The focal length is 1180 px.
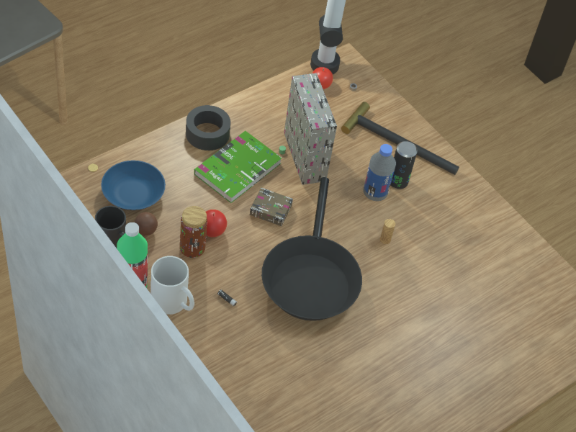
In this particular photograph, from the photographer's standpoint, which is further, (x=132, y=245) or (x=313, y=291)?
(x=313, y=291)

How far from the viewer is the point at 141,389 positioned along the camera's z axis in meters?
2.56

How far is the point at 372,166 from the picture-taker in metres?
2.93

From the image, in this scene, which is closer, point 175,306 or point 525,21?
point 175,306

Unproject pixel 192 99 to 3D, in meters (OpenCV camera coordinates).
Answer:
(-0.348, -0.424, 4.319)

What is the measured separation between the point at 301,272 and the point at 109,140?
152.0cm

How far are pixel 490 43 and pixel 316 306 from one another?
7.201 ft

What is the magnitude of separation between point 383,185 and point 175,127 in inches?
22.55

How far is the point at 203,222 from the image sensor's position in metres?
2.75

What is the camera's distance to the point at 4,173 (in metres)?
2.75

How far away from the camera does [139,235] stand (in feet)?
8.65

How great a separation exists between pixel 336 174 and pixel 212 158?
1.063 ft

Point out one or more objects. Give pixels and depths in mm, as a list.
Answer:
- box [309,128]: 2869 mm
- bowl [133,185]: 2962 mm

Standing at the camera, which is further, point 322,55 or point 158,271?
point 322,55

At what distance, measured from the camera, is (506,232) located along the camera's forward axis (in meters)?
2.99

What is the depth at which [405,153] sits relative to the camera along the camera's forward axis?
294.3 centimetres

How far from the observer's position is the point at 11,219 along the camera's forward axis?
2.88 meters

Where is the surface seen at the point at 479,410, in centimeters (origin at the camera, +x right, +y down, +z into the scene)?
(43.1, 43.9, 267.0)
